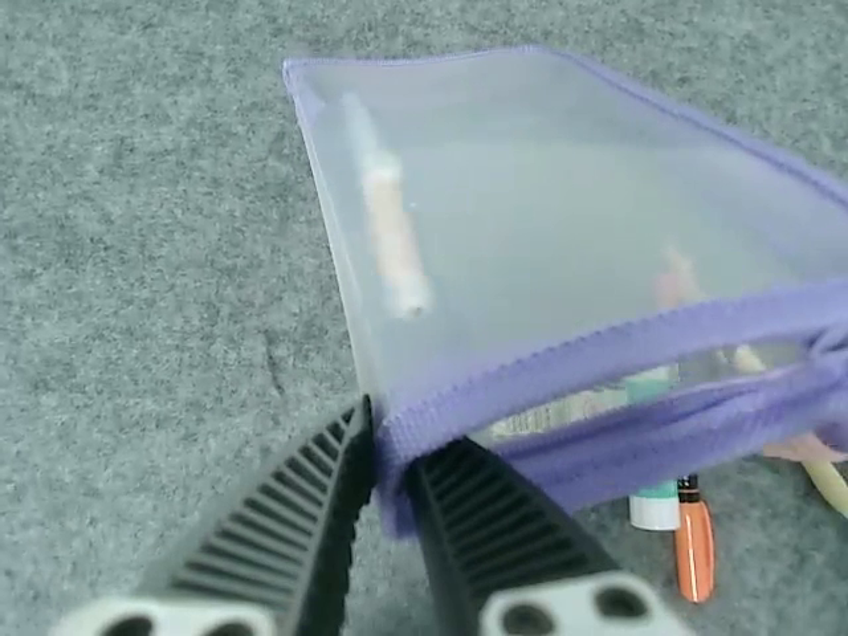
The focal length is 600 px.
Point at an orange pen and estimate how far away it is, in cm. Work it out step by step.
Position in the image: (693, 537)
Edges: (674, 540), (711, 537)
Apparent size = sqrt((711 - 674)^2 + (540 - 537)^2) = 37 px
Actual size ≈ 1.5 cm
Depth = focal length * actual size / apparent size = 600 * 1.5 / 37 = 24.3 cm
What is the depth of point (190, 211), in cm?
25.6
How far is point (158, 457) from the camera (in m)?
0.244
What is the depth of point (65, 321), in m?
0.247
